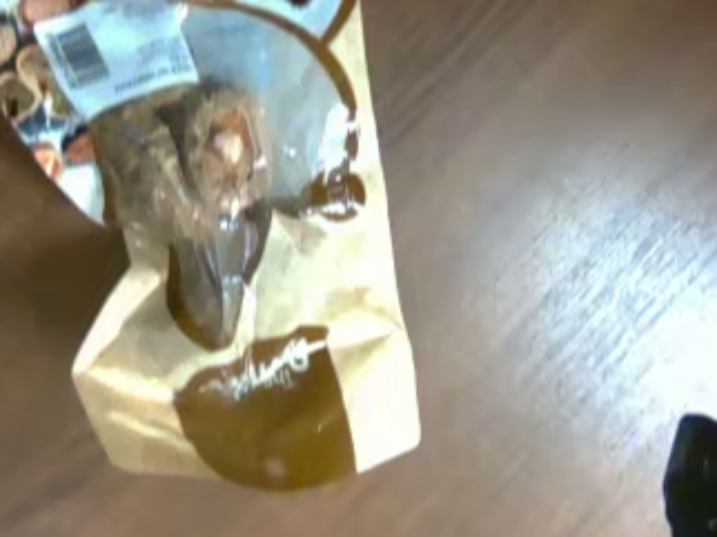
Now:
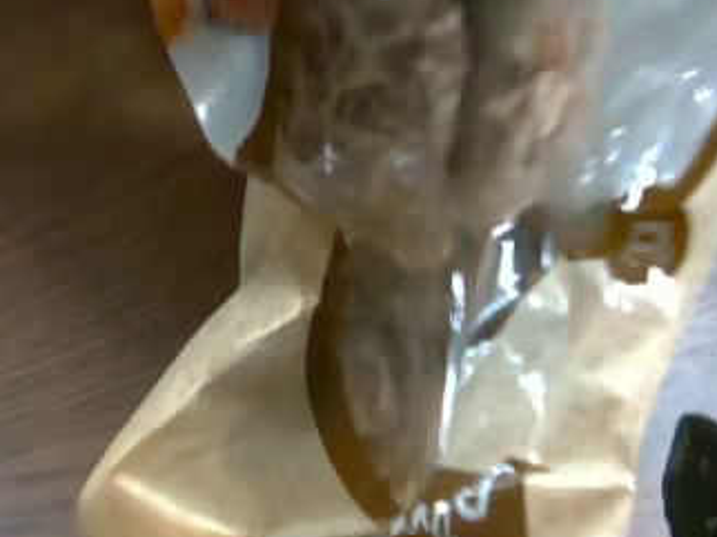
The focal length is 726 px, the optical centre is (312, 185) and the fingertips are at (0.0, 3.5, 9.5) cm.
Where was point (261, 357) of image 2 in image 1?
[147, 306]
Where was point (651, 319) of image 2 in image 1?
[364, 238]
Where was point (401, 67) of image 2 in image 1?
[143, 155]
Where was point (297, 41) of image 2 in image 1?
[107, 160]
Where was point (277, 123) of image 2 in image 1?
[113, 197]
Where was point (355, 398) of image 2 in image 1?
[194, 310]
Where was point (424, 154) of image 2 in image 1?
[169, 187]
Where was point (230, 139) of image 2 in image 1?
[97, 211]
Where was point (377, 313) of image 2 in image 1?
[191, 268]
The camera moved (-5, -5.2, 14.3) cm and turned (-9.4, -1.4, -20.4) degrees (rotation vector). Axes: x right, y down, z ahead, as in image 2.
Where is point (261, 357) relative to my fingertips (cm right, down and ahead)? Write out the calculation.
In image 1: (147, 306)
Lens distortion: small
Without the rotation = (147, 306) rotated by (9.4, 1.4, 20.4) degrees = (156, 127)
Parallax in y = 127 − 357 = -230 px
Pixels from centre = 127 − 185 = -58 px
Depth = (focal length × move down − pixels from centre × move ahead) / parallax = (726 × (-5.2) − (-58) × 14.3) / (-230) = (-3775.2 − (-829.4)) / (-230) = -2945.8 / (-230) = 12.8 cm
Right of the camera = (x − centre x) × depth / focal length = (261 − 312) × 12.8 / 726 = -0.9 cm
Down from the camera = (y − centre y) × depth / focal length = (357 − 185) × 12.8 / 726 = 3.0 cm
From the fingertips = (right, down, depth) − fingertips = (-0.9, 3.0, 12.8) − (0.0, 3.5, 9.5) = (-0.9, -0.5, 3.3) cm
Between the fingers? no
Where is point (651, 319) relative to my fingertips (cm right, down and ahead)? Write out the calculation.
In image 1: (364, 238)
Lens distortion: small
Without the rotation = (364, 238) rotated by (9.4, 1.4, 20.4) degrees = (381, 139)
Parallax in x = 381 − 651 = -270 px
Pixels from centre = 381 − 312 = 69 px
Depth = (focal length × move right − pixels from centre × move ahead) / parallax = (726 × (-5) − 69 × 14.3) / (-270) = (-3630 − 986.7) / (-270) = -4616.7 / (-270) = 17.1 cm
Right of the camera = (x − centre x) × depth / focal length = (651 − 312) × 17.1 / 726 = 8.0 cm
Down from the camera = (y − centre y) × depth / focal length = (319 − 185) × 17.1 / 726 = 3.2 cm
From the fingertips = (right, down, depth) − fingertips = (8.0, 3.2, 17.1) − (0.0, 3.5, 9.5) = (8.0, -0.3, 7.6) cm
Between the fingers? no
